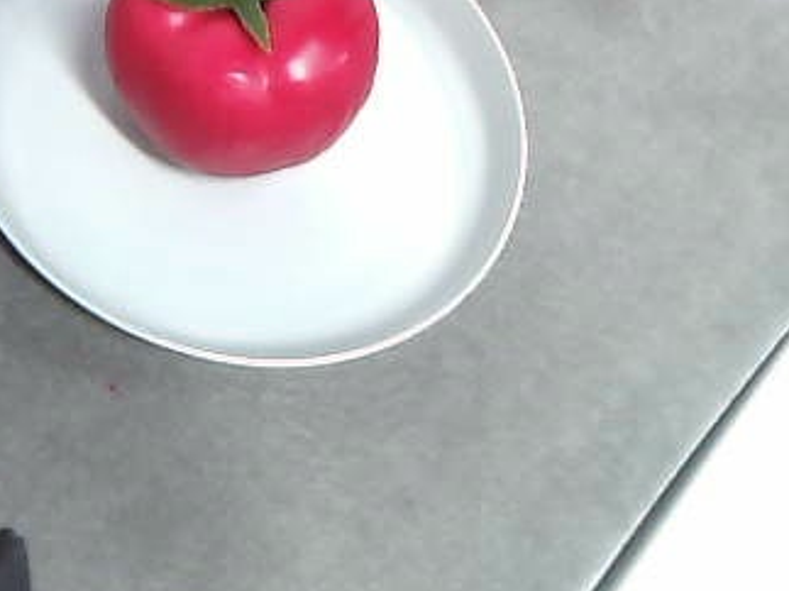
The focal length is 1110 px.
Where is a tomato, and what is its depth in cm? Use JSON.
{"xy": [240, 40], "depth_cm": 31.2}
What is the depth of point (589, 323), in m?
0.390
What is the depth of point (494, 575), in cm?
34.2
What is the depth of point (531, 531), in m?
0.352
